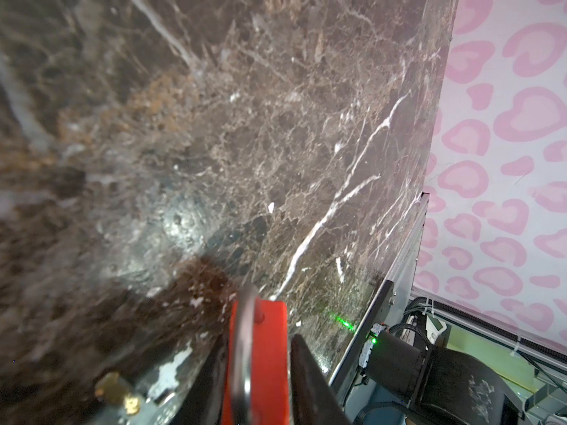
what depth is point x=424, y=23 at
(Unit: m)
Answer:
0.229 metres
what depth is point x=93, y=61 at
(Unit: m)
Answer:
0.051 metres
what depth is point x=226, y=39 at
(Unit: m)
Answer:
0.077 metres
